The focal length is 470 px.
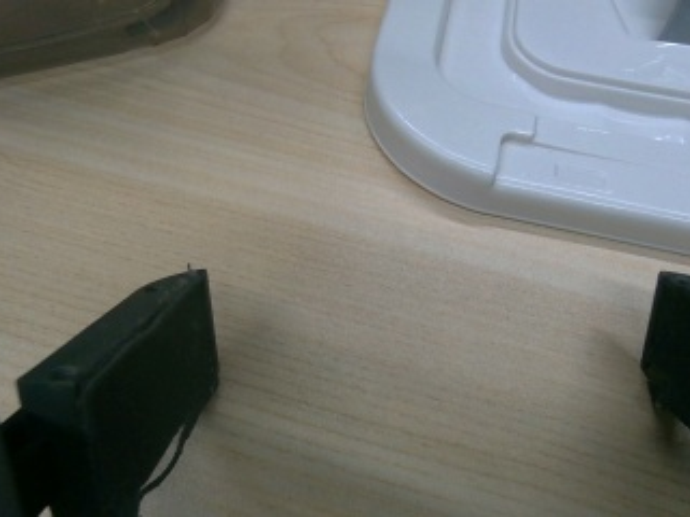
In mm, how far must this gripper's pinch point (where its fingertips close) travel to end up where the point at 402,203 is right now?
21

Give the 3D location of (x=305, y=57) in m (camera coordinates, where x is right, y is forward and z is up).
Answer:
(-0.012, 0.144, 0.061)

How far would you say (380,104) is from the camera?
117 mm

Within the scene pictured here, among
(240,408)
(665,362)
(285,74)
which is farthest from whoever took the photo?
(285,74)

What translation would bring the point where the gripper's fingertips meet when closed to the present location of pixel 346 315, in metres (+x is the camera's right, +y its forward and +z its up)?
(-0.019, -0.008, -0.006)

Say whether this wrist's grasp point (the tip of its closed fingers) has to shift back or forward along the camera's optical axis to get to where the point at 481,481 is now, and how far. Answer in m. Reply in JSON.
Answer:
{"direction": "back", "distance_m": 0.026}

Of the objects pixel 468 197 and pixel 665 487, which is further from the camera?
pixel 468 197

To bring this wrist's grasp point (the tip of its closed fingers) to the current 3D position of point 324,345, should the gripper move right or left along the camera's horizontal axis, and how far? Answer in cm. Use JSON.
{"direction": "left", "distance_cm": 2.3}

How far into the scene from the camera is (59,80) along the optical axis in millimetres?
146

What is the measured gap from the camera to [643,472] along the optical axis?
0.273ft

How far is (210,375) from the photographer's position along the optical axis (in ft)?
0.279

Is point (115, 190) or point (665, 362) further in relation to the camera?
point (115, 190)

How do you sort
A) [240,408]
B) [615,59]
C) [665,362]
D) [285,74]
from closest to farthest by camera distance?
1. [665,362]
2. [240,408]
3. [615,59]
4. [285,74]

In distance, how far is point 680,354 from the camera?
0.233 feet

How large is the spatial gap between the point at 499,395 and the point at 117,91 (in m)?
0.133

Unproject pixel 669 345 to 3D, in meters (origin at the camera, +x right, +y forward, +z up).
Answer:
(0.054, 0.073, -0.015)

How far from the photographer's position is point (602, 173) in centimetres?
10.3

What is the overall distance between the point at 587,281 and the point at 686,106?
0.182 ft

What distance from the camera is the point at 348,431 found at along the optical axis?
92mm

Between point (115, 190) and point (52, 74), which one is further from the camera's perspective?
point (52, 74)

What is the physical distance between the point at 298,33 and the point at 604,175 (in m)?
0.102

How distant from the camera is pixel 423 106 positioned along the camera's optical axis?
0.371 ft

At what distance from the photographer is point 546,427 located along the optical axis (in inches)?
3.50

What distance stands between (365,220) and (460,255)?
0.080ft

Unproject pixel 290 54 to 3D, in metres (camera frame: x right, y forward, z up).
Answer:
(-0.016, 0.145, 0.062)

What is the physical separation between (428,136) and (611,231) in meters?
0.048

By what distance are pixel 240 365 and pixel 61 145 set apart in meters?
0.084
